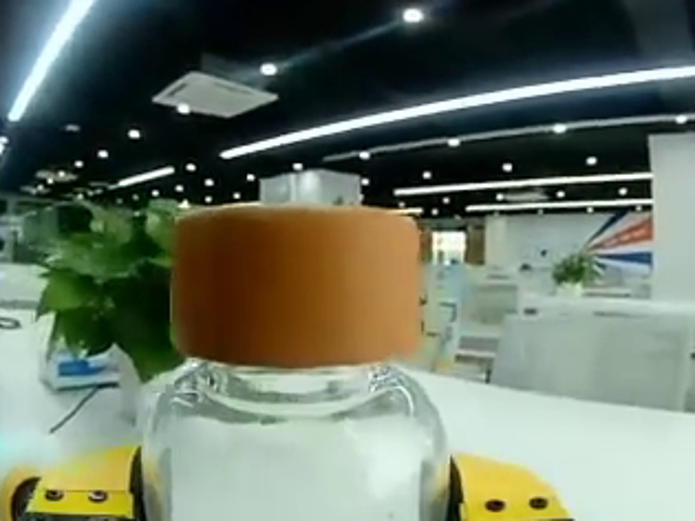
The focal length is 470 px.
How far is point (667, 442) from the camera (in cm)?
47.8
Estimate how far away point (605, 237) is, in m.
4.342
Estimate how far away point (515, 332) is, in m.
0.950
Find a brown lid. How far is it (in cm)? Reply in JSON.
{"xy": [296, 283], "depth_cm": 7.4}
